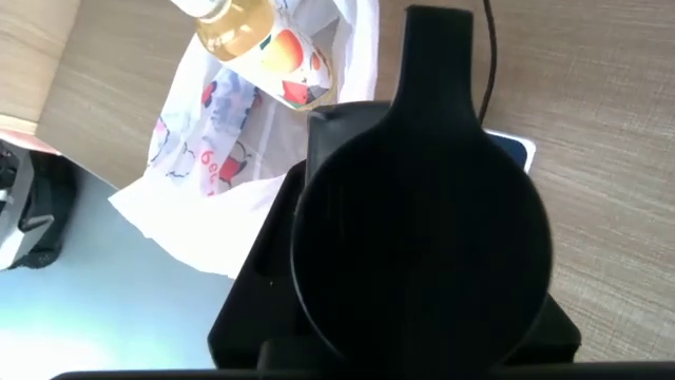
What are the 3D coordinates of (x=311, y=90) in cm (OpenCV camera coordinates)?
(-2.4, -9.7, 34.3)

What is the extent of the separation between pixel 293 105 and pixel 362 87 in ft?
0.331

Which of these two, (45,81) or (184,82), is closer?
(184,82)

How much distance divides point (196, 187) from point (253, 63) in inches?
6.62

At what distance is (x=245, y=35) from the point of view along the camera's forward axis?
25.9 cm

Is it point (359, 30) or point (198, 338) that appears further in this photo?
point (198, 338)

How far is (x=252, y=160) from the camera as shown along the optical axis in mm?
411

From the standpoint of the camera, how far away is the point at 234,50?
0.264 metres

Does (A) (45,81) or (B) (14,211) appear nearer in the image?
(A) (45,81)

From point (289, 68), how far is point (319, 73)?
0.137ft

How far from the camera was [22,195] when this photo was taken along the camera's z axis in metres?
1.376

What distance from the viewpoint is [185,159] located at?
38.2 cm

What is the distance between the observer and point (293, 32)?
0.955 ft

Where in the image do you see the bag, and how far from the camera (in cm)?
(211, 158), 39.1 cm

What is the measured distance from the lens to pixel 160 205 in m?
0.310

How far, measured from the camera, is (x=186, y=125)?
1.240ft

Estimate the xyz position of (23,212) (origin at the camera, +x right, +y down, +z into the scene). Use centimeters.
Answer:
(-126.9, 11.0, 137.6)

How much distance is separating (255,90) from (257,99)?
0.011 meters
